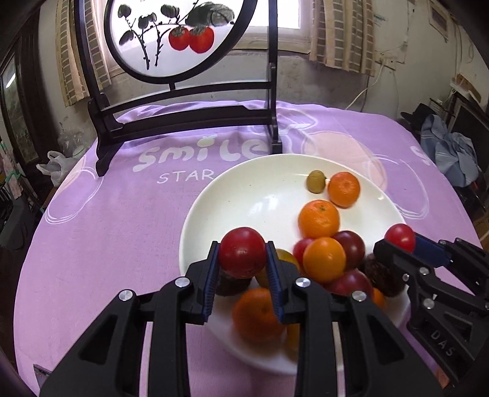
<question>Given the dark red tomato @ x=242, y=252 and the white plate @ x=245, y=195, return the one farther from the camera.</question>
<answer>The white plate</answer>
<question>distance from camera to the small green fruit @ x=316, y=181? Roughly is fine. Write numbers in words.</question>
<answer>Two hundred twenty-six millimetres</answer>
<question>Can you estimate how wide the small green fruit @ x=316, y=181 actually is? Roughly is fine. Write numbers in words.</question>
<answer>Twenty-seven millimetres</answer>
